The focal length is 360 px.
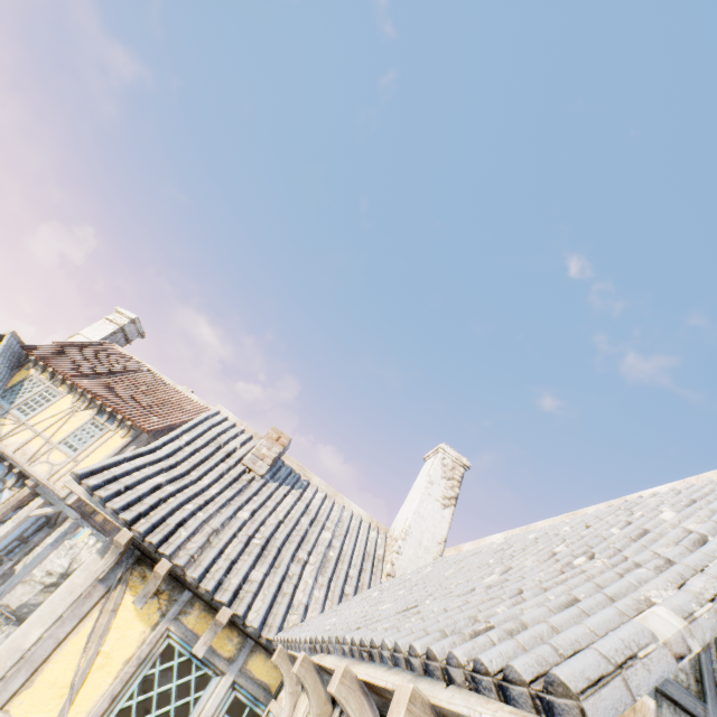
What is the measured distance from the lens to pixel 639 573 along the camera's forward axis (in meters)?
1.79

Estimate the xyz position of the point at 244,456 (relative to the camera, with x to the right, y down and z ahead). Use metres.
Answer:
(-2.44, 2.10, 7.70)

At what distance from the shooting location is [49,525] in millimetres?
13531

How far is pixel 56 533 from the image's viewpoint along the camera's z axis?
39031 millimetres

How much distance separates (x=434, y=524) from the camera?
7.86m

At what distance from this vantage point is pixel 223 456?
23.8 ft

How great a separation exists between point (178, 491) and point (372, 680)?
187 inches

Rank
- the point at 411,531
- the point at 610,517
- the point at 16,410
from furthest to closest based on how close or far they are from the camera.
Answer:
1. the point at 16,410
2. the point at 411,531
3. the point at 610,517

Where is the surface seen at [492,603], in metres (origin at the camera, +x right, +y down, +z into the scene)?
(0.82, 1.51, 2.21)

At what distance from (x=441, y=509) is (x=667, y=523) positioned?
238 inches

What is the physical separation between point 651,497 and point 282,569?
199 inches

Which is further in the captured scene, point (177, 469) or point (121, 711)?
point (177, 469)

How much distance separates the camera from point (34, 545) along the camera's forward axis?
13.1 meters

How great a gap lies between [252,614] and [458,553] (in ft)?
12.6

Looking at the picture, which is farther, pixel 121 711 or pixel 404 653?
pixel 121 711

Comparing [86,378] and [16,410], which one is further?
[86,378]

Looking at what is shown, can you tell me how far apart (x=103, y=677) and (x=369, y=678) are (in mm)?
4235

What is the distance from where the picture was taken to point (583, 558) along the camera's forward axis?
261 cm

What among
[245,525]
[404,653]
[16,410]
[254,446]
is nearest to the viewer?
[404,653]

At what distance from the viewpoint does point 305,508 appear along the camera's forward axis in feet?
24.3

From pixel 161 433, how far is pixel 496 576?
46.9 ft

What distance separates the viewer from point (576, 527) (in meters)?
3.87

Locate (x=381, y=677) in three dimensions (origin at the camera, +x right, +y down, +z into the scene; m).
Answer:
(0.13, 1.81, 2.04)
